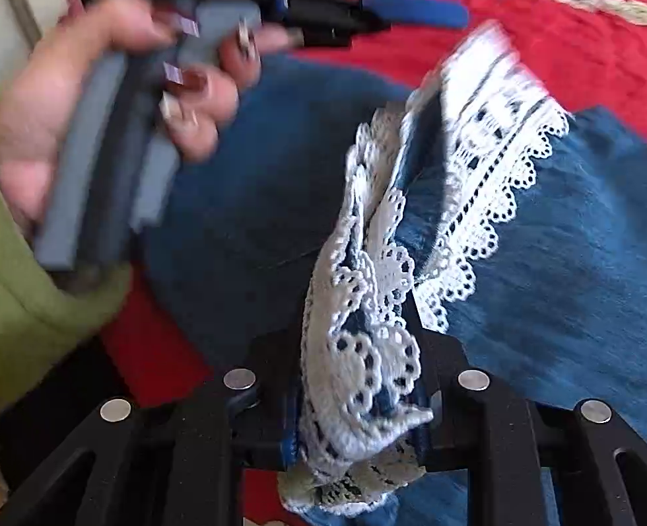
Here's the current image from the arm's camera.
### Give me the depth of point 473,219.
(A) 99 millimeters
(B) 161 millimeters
(B) 161 millimeters

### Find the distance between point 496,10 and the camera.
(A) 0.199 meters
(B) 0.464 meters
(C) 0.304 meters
(C) 0.304 meters

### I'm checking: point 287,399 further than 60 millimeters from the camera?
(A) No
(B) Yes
(B) Yes

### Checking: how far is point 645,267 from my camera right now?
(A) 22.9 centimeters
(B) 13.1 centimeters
(B) 13.1 centimeters

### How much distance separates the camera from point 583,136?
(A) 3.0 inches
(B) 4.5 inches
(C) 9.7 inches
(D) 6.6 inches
(D) 6.6 inches

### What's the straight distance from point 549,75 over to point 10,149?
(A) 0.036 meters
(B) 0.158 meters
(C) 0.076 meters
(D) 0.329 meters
(D) 0.329 meters

